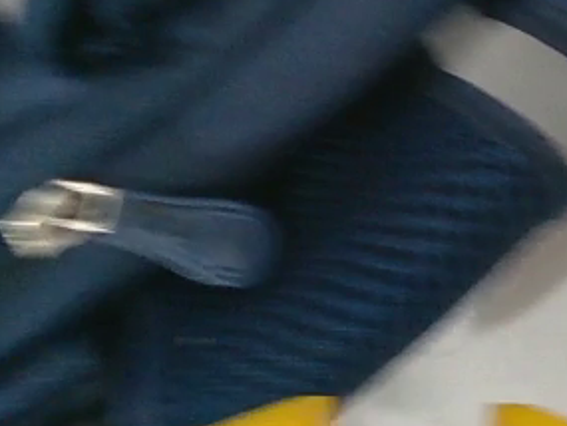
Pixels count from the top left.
Tell me the distance from the viewpoint to pixel <496, 373>.
Approx. 6.9 inches
What's the range from the camera to the student bag located at <331, 192>?
Approx. 5.0 inches
What distance separates pixel <426, 357> from the camera?
Approx. 7.2 inches
Let me know the depth of pixel <100, 134>.
Approx. 5.5 inches
